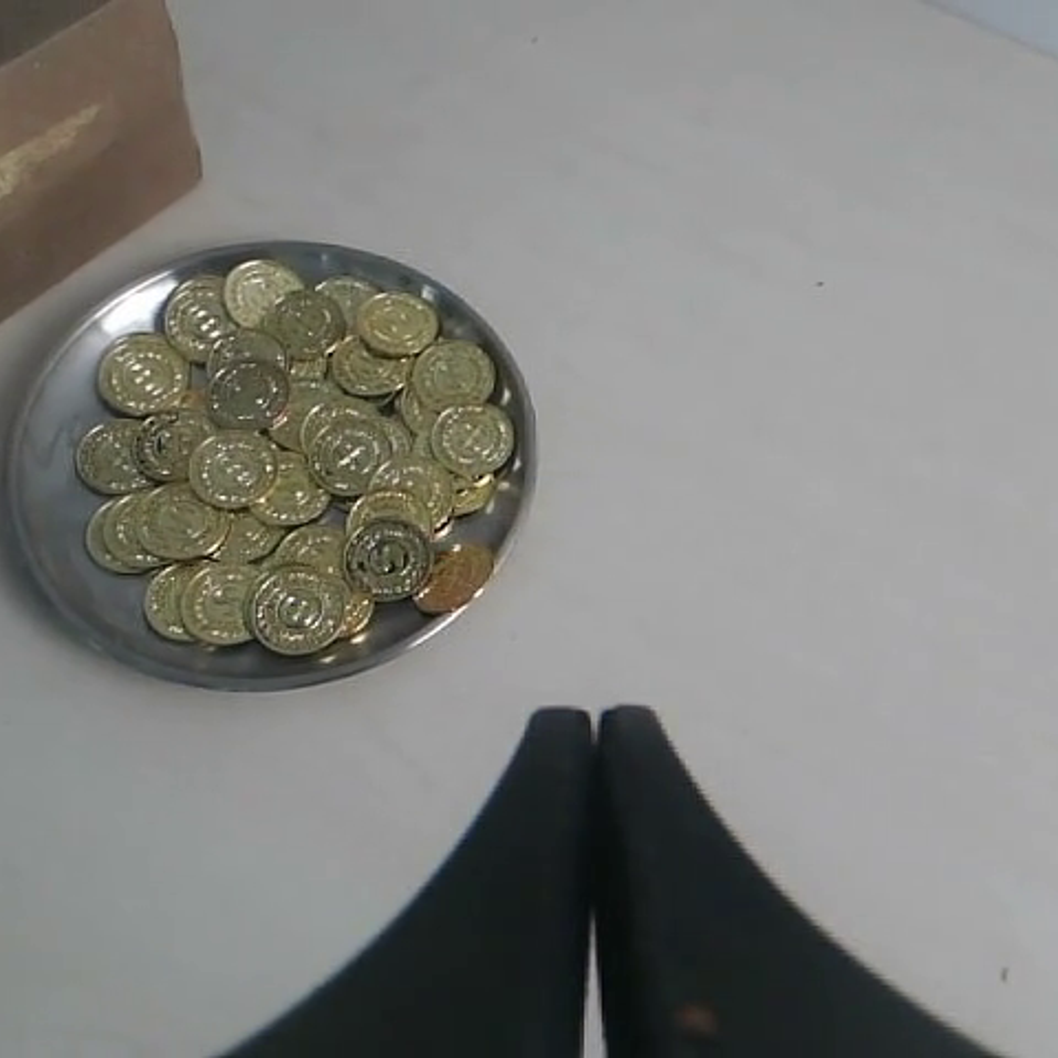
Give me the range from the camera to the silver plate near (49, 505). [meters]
0.417 meters
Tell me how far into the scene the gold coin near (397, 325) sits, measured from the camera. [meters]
0.463 meters
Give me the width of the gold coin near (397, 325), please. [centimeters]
3.4 centimeters
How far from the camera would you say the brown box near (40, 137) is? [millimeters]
418 millimeters
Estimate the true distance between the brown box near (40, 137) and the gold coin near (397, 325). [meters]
0.150 meters
